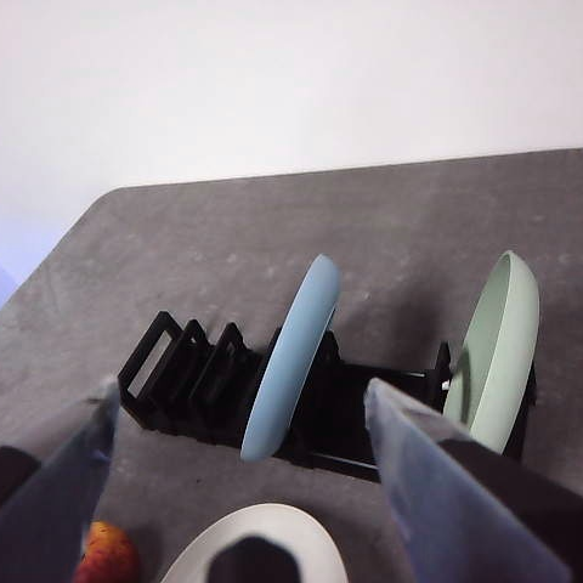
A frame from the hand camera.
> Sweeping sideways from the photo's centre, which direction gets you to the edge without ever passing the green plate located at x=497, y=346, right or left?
Left.
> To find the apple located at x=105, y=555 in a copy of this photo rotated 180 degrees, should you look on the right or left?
Right.
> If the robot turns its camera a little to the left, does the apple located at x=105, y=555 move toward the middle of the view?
Yes.
